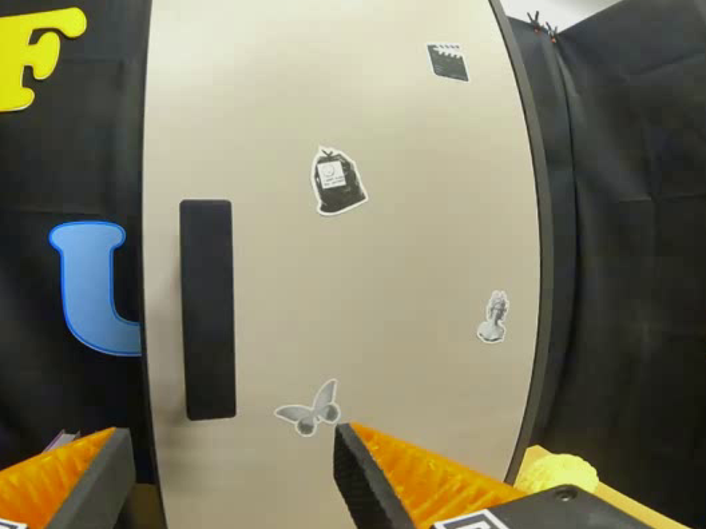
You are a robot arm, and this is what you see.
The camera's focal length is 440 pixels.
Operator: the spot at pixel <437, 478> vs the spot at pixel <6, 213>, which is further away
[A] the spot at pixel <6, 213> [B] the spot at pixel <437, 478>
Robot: [A]
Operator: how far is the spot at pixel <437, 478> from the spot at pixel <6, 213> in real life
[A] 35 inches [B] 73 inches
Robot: [A]
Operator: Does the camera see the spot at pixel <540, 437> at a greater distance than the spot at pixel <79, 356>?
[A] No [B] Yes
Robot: [B]
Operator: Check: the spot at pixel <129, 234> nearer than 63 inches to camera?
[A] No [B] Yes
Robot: [B]
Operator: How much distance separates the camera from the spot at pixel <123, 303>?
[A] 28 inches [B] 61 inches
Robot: [A]
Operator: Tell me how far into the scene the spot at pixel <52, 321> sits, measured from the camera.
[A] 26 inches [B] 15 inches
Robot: [A]
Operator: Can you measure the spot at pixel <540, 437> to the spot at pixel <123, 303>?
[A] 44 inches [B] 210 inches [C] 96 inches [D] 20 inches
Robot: [A]
